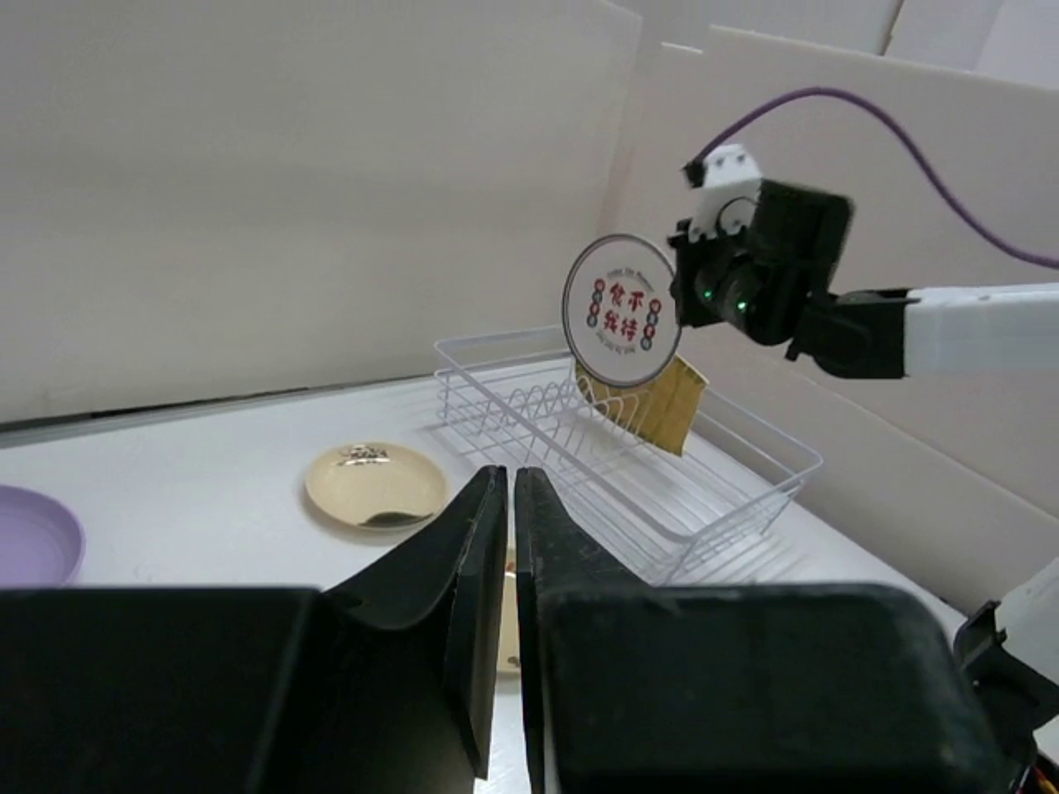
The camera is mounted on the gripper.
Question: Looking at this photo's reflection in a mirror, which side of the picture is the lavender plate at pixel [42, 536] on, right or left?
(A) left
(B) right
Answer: B

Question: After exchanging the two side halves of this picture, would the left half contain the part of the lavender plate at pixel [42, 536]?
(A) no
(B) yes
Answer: A

